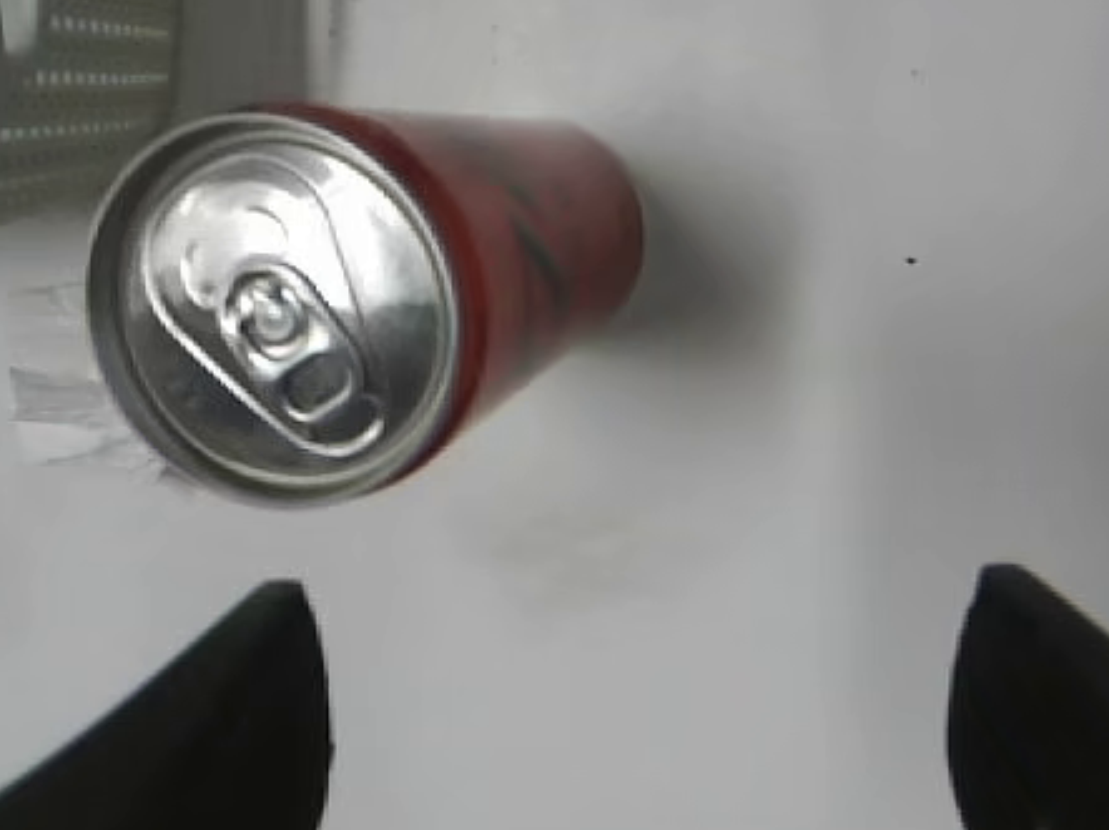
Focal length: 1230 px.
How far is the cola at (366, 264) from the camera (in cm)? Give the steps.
True span ≈ 5.2 cm
Edge pixels: (366, 114), (366, 492)
Span in the image = 492 - 114 = 378 px
Depth = focal length · true span / span in the image = 1230 · 5.2 / 378 = 16.9 cm
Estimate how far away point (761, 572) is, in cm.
31.4
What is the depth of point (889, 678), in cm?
31.4
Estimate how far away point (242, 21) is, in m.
0.307
